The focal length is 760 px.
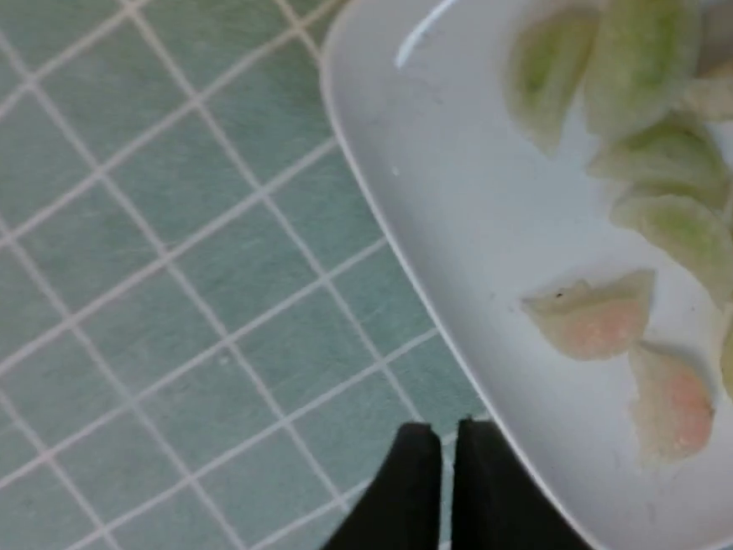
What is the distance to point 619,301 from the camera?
26.8cm

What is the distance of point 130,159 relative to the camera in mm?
294

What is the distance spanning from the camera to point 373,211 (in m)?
0.284

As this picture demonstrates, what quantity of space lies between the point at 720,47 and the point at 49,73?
0.774ft

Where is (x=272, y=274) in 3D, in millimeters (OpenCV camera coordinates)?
(-36, 0, 295)

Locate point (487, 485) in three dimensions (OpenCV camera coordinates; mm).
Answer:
(15, 26, 92)

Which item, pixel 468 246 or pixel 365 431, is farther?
pixel 365 431

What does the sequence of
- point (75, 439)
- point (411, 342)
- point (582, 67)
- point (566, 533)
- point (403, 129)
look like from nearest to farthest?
point (566, 533) < point (582, 67) < point (403, 129) < point (411, 342) < point (75, 439)

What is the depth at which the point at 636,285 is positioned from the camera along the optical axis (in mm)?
266

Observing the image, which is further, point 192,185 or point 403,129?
point 192,185

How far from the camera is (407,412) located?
0.296 metres

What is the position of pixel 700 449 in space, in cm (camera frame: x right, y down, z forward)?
(12.3, 6.4, 27.0)

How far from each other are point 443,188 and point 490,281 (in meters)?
0.038

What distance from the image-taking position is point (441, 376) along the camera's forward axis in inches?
11.51

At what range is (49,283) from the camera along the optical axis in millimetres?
308

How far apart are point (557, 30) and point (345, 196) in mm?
95

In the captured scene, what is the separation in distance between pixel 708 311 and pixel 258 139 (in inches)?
6.82

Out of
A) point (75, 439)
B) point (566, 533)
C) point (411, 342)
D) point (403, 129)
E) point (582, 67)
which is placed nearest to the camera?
point (566, 533)

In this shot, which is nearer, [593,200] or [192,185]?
[593,200]

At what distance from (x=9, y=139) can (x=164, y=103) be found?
62 mm

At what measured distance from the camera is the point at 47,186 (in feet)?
0.988

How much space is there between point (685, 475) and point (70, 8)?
282 millimetres

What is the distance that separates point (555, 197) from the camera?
0.266 m
